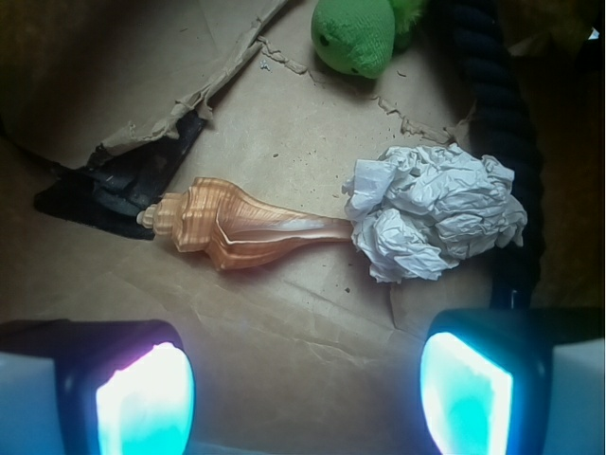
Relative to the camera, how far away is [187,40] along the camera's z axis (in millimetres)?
121

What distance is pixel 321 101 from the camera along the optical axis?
0.407ft

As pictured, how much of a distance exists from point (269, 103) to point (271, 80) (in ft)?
0.03

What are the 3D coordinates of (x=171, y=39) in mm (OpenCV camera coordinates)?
(-46, -77, 120)

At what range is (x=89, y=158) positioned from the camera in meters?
0.11

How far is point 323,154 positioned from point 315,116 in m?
0.02

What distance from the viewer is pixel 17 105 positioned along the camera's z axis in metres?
0.11

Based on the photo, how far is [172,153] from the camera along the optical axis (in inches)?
4.49

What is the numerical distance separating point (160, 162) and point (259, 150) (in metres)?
0.04

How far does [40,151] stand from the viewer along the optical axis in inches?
4.30

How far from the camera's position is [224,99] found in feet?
0.39

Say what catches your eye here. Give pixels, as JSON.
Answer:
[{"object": "brown paper bag", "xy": [284, 340]}, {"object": "white paper", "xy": [434, 211]}, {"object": "orange seashell", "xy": [248, 227]}]

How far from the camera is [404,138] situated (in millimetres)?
124

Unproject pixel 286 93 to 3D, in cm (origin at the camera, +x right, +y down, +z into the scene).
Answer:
(-0.1, -5.5, 12.3)

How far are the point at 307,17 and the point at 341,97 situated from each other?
3.9cm
